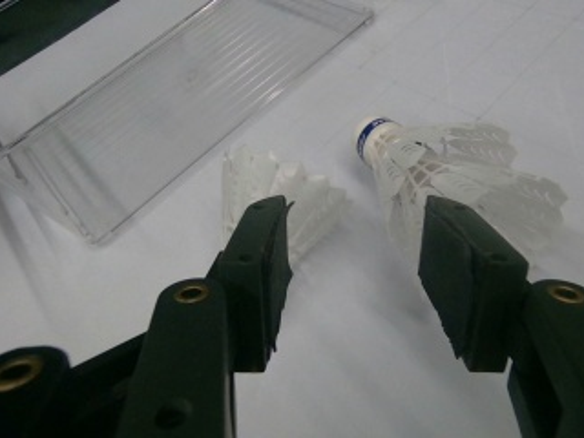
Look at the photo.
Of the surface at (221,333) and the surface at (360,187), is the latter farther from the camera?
yes

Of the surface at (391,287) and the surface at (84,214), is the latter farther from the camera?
yes

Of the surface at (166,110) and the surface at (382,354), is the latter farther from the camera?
no

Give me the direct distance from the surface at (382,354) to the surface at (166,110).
22.7 centimetres

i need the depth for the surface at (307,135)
24.2 centimetres

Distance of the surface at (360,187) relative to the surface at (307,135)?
5.3 centimetres

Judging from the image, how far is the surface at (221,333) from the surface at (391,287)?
12.6 centimetres

